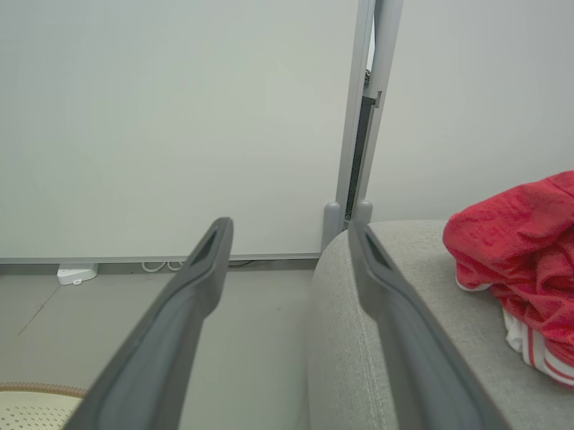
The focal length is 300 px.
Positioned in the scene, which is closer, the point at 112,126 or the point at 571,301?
the point at 571,301

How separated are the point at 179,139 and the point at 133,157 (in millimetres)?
113

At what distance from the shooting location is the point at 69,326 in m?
0.683

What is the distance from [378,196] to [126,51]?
24.22 inches

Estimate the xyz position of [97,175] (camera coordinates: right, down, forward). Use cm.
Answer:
(-42.3, -8.9, 65.2)

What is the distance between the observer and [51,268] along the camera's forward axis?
2.786ft

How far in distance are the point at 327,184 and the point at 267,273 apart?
1.079 ft

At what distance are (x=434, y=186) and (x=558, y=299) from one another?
1.785 ft

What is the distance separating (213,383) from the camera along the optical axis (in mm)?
585

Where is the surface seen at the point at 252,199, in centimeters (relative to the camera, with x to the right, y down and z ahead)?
(-8.5, -3.9, 70.7)

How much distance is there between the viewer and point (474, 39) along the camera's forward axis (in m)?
0.536

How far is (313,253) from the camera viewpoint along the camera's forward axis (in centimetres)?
81.2

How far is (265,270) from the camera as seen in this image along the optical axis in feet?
2.850

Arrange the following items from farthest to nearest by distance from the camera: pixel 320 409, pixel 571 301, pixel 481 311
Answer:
pixel 320 409 > pixel 481 311 > pixel 571 301

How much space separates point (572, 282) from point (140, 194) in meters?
0.741

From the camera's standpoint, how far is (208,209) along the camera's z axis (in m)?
0.715

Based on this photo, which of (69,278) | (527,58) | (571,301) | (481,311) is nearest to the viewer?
(571,301)

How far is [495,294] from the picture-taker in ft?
0.931

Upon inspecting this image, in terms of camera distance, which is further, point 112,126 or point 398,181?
point 398,181

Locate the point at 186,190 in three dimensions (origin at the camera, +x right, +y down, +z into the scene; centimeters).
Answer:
(-23.6, -5.7, 68.5)

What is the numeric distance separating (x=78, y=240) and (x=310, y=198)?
0.599 meters

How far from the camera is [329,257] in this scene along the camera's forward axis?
0.453 meters

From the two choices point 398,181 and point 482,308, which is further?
point 398,181
